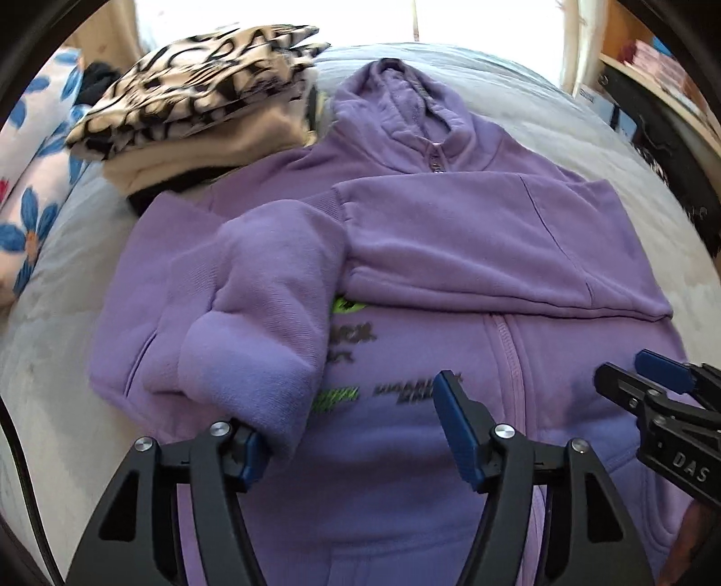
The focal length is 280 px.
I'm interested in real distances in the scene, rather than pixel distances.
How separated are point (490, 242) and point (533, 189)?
10.0 cm

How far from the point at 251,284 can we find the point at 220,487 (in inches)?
3.55

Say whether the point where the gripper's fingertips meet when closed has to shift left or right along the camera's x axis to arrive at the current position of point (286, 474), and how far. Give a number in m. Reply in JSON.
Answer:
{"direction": "left", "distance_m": 0.037}

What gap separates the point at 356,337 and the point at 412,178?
0.488ft

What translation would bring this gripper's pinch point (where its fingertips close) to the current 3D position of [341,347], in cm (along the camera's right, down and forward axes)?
(-1.0, -1.1, 2.6)

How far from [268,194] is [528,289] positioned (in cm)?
22.8

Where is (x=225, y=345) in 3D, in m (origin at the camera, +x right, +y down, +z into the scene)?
(-0.052, 0.016, 0.098)

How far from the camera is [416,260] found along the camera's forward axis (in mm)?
174

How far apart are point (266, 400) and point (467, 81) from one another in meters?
0.669

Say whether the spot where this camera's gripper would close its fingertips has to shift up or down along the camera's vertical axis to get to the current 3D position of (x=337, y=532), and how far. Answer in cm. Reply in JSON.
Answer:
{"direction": "down", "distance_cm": 8.0}

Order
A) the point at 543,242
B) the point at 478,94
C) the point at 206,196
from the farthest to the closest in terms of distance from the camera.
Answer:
the point at 478,94 → the point at 206,196 → the point at 543,242

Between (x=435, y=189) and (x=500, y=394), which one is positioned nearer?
(x=500, y=394)

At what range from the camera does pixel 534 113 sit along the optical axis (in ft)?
1.184

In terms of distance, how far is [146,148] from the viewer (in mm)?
187

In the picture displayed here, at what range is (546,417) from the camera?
0.131m

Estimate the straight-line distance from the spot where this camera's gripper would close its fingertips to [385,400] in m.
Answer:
0.023

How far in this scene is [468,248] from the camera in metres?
0.187

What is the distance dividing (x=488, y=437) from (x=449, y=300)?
0.106m

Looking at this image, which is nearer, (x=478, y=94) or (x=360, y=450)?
(x=360, y=450)

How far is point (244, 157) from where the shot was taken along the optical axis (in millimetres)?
240

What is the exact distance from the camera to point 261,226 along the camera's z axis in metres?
0.143

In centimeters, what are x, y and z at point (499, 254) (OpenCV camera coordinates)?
(10.7, -3.9, 18.9)

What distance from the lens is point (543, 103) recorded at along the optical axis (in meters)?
0.399

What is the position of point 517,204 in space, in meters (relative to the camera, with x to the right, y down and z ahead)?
(0.140, -0.089, 0.204)

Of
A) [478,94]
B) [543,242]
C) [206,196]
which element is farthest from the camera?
[478,94]

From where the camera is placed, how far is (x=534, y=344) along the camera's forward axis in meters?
0.153

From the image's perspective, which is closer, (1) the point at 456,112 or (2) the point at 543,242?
(2) the point at 543,242
